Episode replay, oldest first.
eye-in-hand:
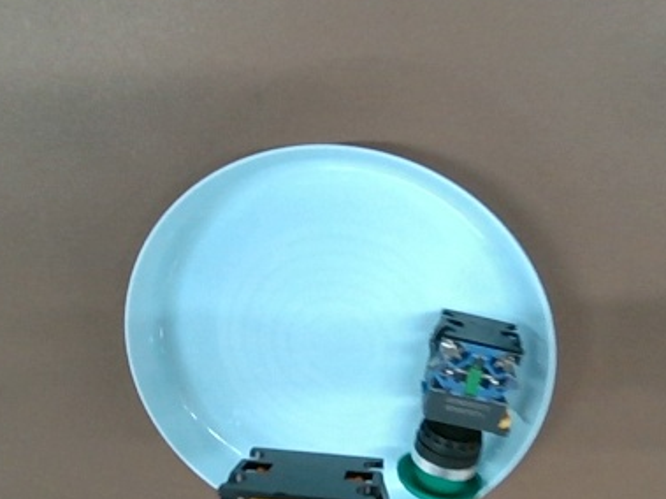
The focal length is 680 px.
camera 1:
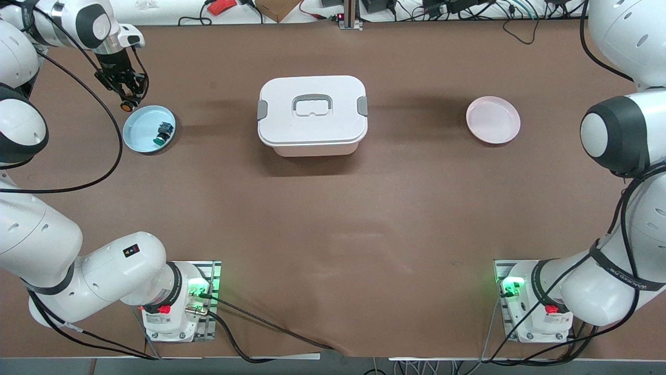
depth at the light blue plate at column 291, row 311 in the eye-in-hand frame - 30 cm
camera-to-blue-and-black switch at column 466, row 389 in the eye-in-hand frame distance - 27 cm
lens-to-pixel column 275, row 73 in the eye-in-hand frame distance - 27 cm
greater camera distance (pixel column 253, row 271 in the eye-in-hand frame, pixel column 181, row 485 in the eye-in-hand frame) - pixel column 181, row 485 in the eye-in-hand frame
